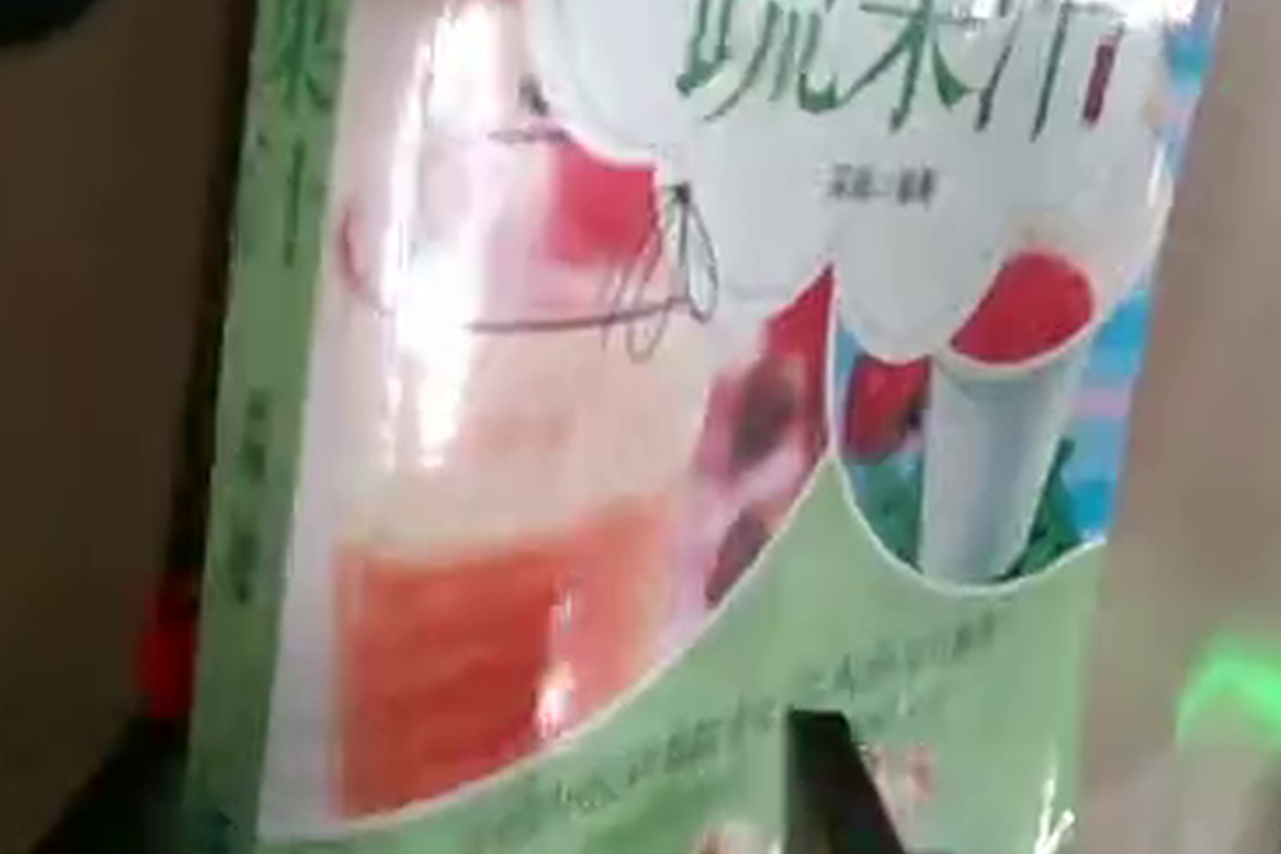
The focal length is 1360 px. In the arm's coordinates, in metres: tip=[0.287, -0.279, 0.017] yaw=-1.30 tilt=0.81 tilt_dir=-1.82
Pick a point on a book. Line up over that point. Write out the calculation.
Book: at (747, 229)
Going straight down, the gripper lands at: (504, 757)
Error right in the picture ≈ 0.039 m
Error up in the picture ≈ 0.054 m
Picture right, in the arm's axes = (cos(yaw), sin(yaw)) = (cos(-1.30), sin(-1.30)) = (0.267, -0.964)
Picture up, in the arm's axes = (-sin(yaw), cos(yaw)) = (0.964, 0.267)
Move = error right · picture right + error up · picture up = 0.039 · (0.267, -0.964) + 0.054 · (0.964, 0.267) = (0.062, -0.023) m
Goal = tip + move = (0.287, -0.279) + (0.062, -0.023) = (0.349, -0.302) m
Length of the move = √(0.062² + (-0.023)²) = 0.066 m
Lined up to begin with (within 0.02 m)? 0.066 ≥ 0.02, so no
